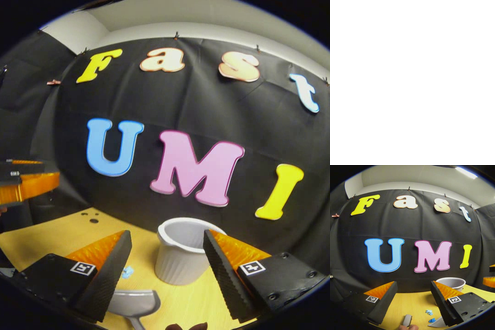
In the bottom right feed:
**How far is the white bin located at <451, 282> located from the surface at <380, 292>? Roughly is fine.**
That's roughly 58cm.

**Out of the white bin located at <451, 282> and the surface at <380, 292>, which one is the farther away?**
I think the white bin located at <451, 282>.

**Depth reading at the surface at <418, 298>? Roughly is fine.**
54cm, roughly.

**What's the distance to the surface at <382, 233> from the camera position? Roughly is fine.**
Close to 55cm.

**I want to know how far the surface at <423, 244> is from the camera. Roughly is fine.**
Roughly 59cm from the viewpoint.

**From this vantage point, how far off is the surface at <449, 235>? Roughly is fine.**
Estimated at 61cm.

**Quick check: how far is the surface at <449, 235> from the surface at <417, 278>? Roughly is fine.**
About 53cm apart.

